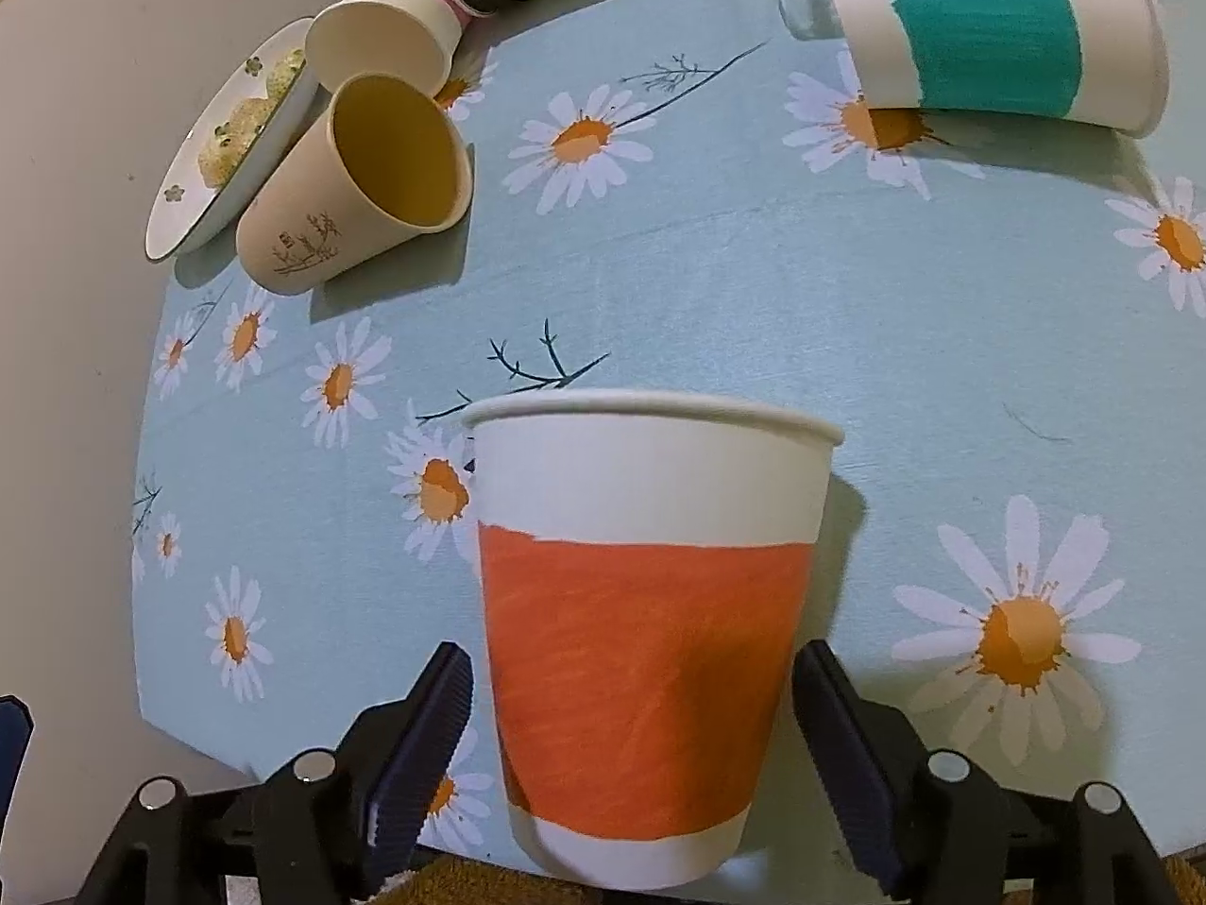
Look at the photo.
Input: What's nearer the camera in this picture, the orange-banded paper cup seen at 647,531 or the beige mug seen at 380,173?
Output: The orange-banded paper cup
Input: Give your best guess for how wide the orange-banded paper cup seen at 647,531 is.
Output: Approx. 5.4 centimetres
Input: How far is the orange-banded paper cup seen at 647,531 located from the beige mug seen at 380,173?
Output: Approx. 17.8 centimetres
